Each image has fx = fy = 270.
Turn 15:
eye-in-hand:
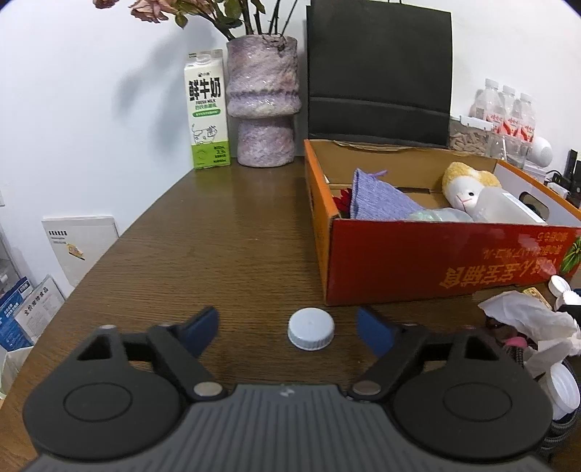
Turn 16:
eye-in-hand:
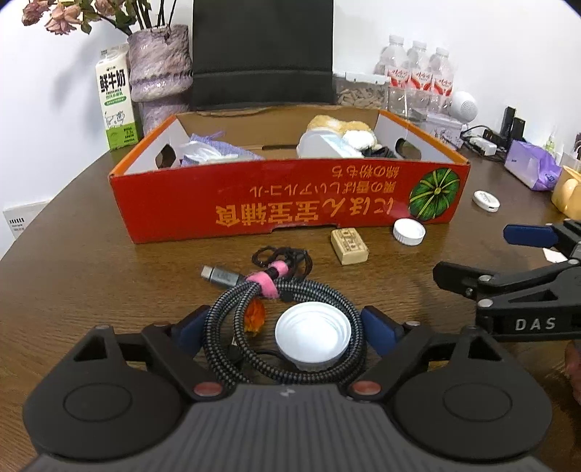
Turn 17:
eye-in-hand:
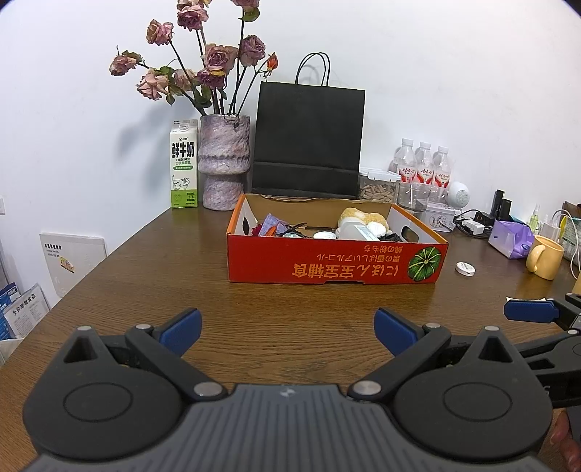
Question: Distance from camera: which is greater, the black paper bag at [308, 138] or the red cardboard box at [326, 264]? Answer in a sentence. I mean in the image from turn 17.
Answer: The black paper bag is deeper.

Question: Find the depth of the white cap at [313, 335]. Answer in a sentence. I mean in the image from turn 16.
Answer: Its depth is about 133 mm.

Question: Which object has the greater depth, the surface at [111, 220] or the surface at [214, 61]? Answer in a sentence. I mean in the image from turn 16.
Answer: The farther one is the surface at [214, 61].

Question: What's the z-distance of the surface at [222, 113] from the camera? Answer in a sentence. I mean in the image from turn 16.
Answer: It's 366 mm away.

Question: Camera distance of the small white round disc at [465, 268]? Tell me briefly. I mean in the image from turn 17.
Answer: Around 431 mm.

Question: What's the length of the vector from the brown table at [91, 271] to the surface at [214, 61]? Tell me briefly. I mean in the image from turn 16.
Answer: Just about 410 mm.

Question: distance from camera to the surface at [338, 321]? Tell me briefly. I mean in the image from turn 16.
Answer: Maybe 139 mm.

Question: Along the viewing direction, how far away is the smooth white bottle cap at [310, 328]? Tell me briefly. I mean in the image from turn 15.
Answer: 164 mm.

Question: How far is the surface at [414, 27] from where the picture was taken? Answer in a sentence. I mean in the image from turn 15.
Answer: It's 314 mm away.

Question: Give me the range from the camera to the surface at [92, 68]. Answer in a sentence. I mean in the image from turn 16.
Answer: I'd say 438 mm.

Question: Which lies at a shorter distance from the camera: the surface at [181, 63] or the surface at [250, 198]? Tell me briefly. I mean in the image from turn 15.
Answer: Going with the surface at [250, 198].

